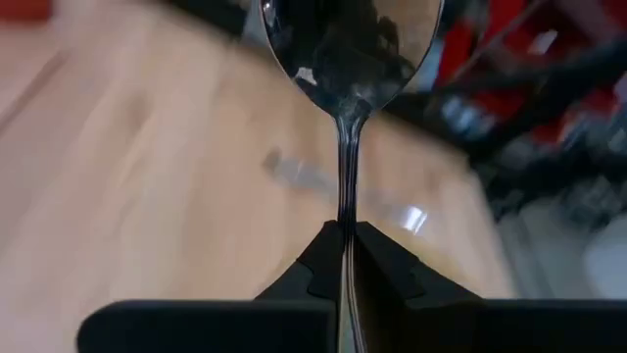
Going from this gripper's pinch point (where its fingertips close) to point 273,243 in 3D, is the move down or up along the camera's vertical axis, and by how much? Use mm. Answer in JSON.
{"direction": "down", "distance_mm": 36}

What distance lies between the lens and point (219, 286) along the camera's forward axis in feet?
0.77

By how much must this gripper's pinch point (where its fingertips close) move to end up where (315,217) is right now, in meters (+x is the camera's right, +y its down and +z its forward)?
(-0.010, 0.018, 0.208)

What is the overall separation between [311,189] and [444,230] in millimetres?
211

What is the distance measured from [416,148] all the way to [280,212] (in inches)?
11.36

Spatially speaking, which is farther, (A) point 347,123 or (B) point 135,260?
(B) point 135,260

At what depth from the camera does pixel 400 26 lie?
91 mm

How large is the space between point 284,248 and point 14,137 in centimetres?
20.8

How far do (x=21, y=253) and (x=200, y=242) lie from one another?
0.337 ft

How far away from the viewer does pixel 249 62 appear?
38.1 cm

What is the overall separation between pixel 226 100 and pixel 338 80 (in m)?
0.26

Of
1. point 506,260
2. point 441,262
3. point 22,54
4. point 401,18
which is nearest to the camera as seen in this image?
point 401,18

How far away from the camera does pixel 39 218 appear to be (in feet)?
0.64

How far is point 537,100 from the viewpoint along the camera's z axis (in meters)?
0.49

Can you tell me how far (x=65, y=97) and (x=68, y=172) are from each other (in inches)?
2.61

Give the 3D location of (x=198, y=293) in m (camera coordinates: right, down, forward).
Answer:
(-0.083, 0.081, 0.224)

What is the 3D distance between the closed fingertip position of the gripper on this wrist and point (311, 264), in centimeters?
4.0

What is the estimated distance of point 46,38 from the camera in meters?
0.26

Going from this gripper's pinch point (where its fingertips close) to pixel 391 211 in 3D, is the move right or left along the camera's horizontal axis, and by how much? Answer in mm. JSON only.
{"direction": "right", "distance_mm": 82}

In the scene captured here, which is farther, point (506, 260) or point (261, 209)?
point (506, 260)

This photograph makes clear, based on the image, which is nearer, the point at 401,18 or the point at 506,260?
the point at 401,18

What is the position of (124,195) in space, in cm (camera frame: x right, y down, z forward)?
(-13.9, 1.1, 23.0)

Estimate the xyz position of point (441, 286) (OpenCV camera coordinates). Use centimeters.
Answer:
(2.4, 2.1, 6.1)

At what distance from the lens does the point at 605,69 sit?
42.3 cm

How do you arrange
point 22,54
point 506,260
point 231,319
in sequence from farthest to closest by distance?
point 506,260, point 22,54, point 231,319

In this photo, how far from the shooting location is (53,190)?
20.7 cm

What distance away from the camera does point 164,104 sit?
0.29 m
